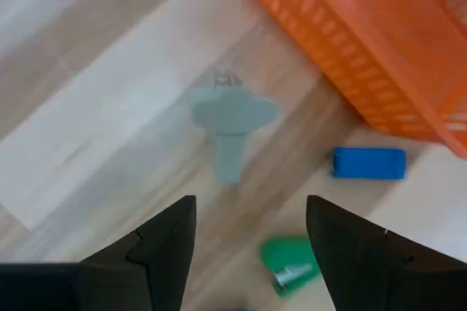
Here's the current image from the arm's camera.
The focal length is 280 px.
### If the small grey stapler remover at (230,125) and the blue stapler at (367,162) were packed in a box in reverse order from how the photo shows them, which side would the small grey stapler remover at (230,125) be on, left or right?
right

### If a robot mixed up left and right and fetched what it thought was the left one of the blue stapler at (367,162) and the green stapler at (291,266) in this image, which would it bring, the blue stapler at (367,162) or the green stapler at (291,266)?
the blue stapler

